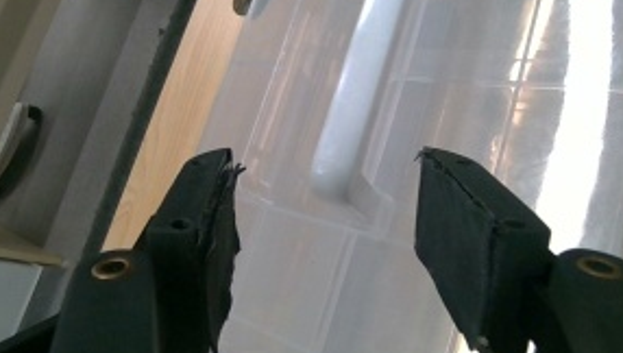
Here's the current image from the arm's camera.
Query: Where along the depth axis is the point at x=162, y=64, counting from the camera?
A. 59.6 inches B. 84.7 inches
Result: A
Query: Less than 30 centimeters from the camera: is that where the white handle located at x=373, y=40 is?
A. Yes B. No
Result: A
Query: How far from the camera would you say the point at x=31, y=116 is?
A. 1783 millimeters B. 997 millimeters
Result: A
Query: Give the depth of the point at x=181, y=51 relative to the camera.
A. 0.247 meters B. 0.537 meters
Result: B
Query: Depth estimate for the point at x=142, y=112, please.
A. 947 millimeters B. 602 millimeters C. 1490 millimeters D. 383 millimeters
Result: C
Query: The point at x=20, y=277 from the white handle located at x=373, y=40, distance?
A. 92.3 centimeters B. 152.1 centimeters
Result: B
